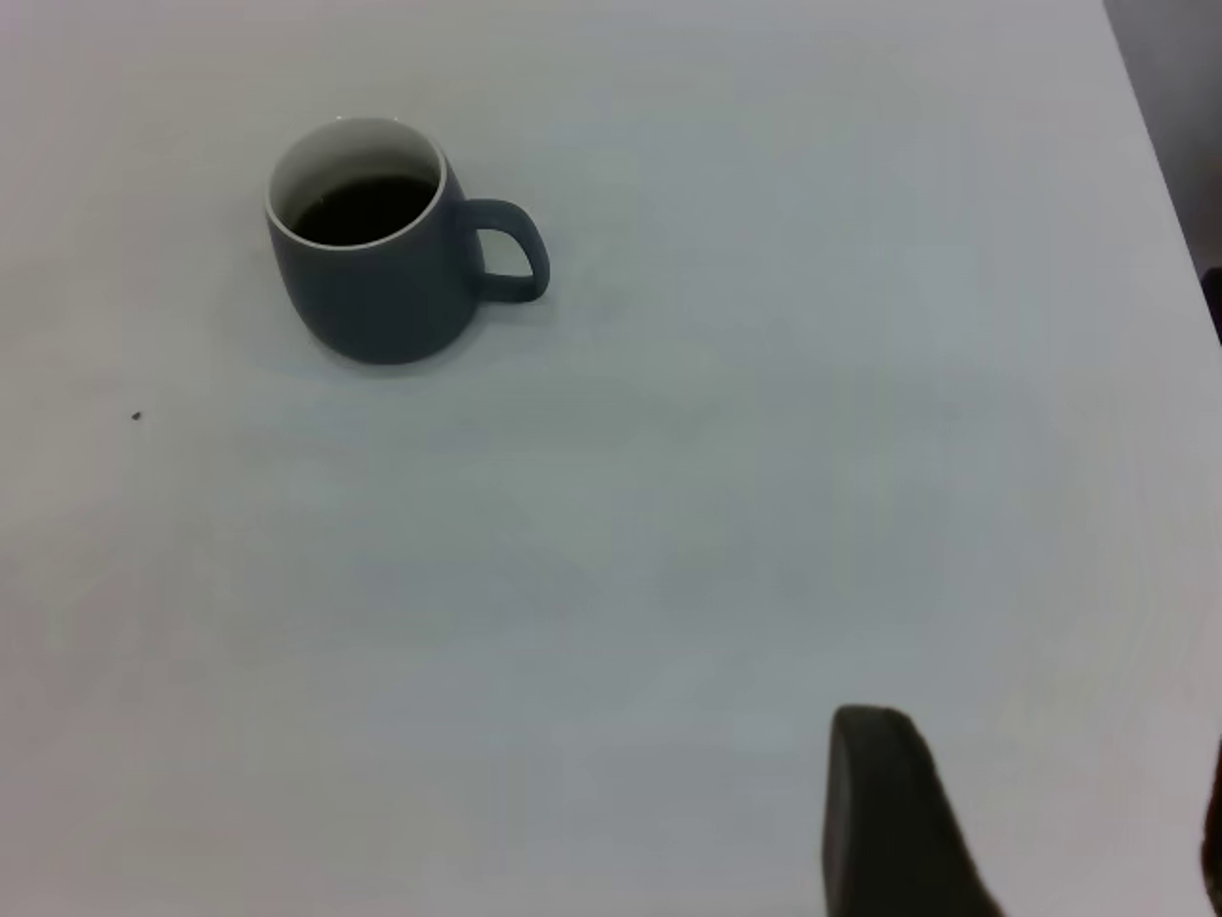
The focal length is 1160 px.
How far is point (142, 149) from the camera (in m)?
0.658
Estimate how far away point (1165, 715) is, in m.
0.499
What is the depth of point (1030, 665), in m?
0.510
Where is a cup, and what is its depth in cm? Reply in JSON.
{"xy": [388, 297], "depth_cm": 53.3}
